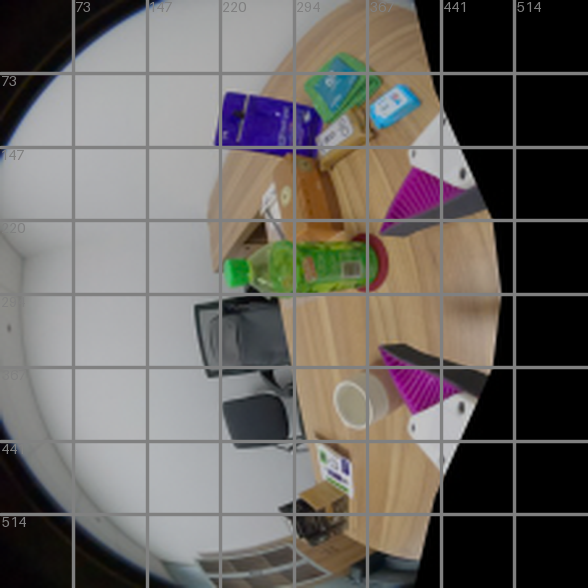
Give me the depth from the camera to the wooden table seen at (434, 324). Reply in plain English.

The camera is 237 millimetres from the wooden table seen at (434, 324).

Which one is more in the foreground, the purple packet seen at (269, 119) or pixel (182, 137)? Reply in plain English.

Pretty sure it's the purple packet seen at (269, 119).

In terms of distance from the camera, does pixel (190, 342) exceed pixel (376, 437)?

yep

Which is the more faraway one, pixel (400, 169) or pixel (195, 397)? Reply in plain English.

Farther: pixel (195, 397)

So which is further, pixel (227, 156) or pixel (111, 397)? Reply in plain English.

The more distant is pixel (111, 397).

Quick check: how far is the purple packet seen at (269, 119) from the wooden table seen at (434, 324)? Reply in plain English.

It comes to 416 millimetres.

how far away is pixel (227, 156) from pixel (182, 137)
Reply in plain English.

Around 241 millimetres, point to point.

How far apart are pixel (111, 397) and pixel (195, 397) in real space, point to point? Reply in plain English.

About 655 millimetres apart.

